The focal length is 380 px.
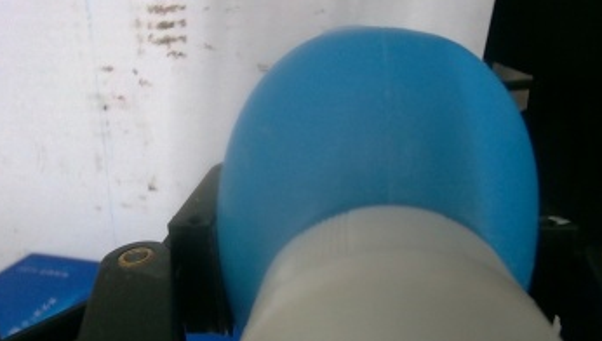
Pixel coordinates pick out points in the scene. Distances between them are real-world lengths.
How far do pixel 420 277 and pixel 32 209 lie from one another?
0.402m

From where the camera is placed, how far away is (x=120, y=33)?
297mm

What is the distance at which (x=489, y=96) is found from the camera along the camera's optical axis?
85 millimetres

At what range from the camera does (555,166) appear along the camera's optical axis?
41.1cm

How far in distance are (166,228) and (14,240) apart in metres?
0.154

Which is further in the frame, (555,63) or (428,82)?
(555,63)

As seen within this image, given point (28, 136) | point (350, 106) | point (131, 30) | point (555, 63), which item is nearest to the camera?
point (350, 106)

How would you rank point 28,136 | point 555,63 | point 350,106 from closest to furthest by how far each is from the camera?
point 350,106 → point 28,136 → point 555,63

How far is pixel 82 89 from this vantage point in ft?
1.032

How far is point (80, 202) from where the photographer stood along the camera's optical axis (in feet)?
1.143

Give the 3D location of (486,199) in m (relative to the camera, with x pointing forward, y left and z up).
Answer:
(0.078, -0.039, -0.006)

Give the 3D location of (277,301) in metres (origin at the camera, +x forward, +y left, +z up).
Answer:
(0.059, 0.004, -0.020)

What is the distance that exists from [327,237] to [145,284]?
0.038 meters

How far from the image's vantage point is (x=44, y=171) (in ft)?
1.123

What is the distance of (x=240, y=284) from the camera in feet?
0.288

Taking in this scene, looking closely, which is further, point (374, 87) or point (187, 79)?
point (187, 79)

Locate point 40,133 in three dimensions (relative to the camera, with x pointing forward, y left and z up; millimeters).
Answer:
(331, 222, 32)

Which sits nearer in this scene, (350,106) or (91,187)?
(350,106)

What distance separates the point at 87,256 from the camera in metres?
0.366

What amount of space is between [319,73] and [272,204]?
0.104ft

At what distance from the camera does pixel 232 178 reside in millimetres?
90

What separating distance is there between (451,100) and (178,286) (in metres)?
0.073
